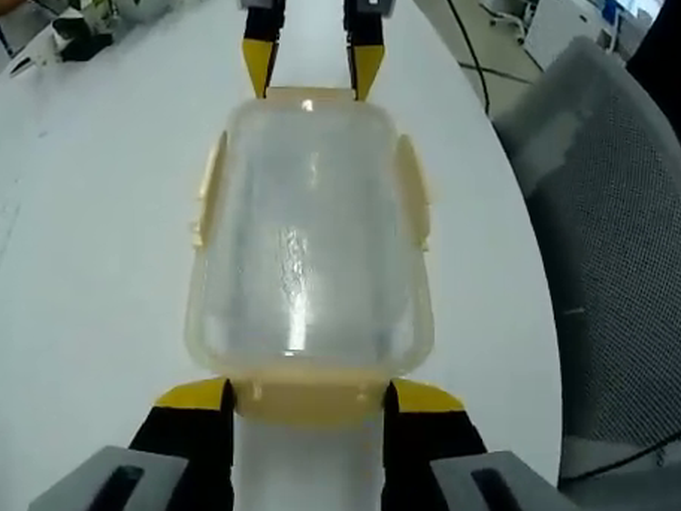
<question>From the end latch near x=309, y=392, how far is the white table near x=63, y=241? Use a full sentence.</question>
<answer>The vector from the end latch near x=309, y=392 to the white table near x=63, y=241 has a length of 27.9 cm.</answer>
<question>Tell me how far into the scene the spot at pixel x=108, y=426 sits, measured from the camera. Use a full sentence.</question>
<answer>Relative to the camera, the spot at pixel x=108, y=426 sits at a depth of 16.1 cm.</answer>
<question>What distance is the white table near x=63, y=241 from the camera at? Use a full sentence.</question>
<answer>The z-distance from the camera to the white table near x=63, y=241 is 21.6 cm.</answer>
<question>Not the pixel distance, the real one: how far is the spot at pixel x=168, y=212 from the spot at pixel x=133, y=145? Use a full sentence.</question>
<answer>The spot at pixel x=168, y=212 and the spot at pixel x=133, y=145 sit about 11.1 cm from each other.</answer>
<question>If I'm looking through this camera, how far away is the end latch near x=309, y=392? Use a full sentence.</question>
<answer>The z-distance from the camera to the end latch near x=309, y=392 is 11.4 cm.</answer>
